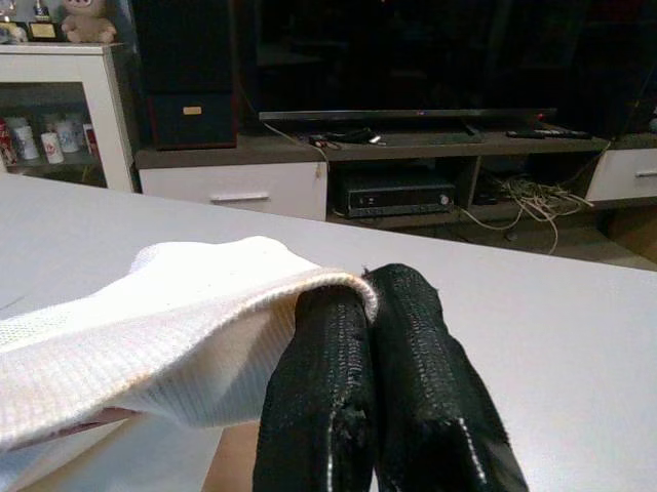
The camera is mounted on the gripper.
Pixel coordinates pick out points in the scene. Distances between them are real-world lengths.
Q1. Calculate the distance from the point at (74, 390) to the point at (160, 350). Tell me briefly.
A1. Roughly 1.6 cm in a straight line.

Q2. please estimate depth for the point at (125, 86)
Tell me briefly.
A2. 113.8 cm or so.

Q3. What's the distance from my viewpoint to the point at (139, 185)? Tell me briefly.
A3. Its depth is about 118.7 cm.

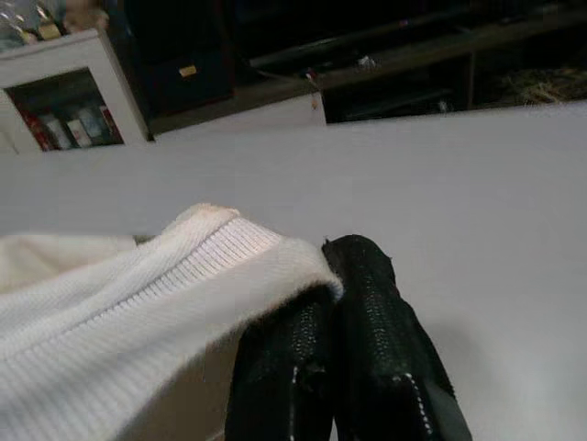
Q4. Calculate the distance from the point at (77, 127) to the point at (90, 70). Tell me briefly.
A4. Roughly 21.6 cm in a straight line.

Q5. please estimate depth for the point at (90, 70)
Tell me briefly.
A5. 102.2 cm or so.

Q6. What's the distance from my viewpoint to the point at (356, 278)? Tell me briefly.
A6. Its depth is about 7.0 cm.

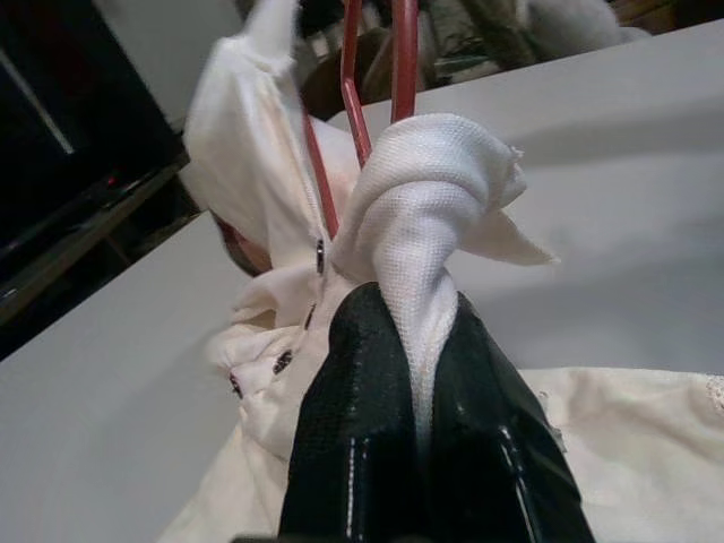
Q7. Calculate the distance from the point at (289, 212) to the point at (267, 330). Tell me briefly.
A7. Roughly 7.7 cm in a straight line.

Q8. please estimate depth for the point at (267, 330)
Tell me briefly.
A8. 24.6 cm or so.

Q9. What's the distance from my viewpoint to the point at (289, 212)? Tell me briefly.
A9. Its depth is about 19.8 cm.

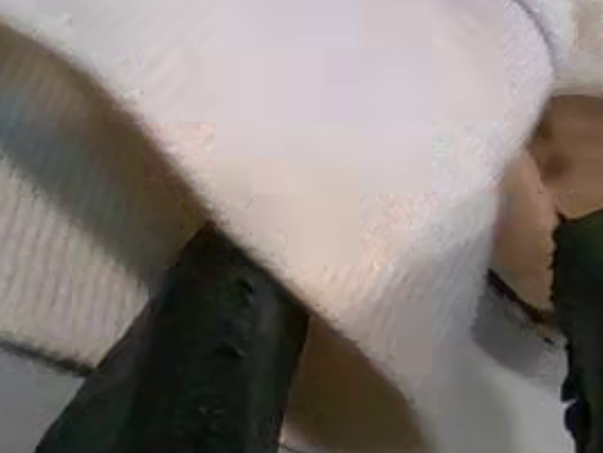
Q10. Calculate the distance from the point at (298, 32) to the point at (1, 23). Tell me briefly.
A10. Roughly 2.9 cm in a straight line.

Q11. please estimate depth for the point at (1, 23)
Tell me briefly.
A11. 8.1 cm or so.

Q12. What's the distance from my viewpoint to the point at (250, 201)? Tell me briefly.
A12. Its depth is about 7.9 cm.

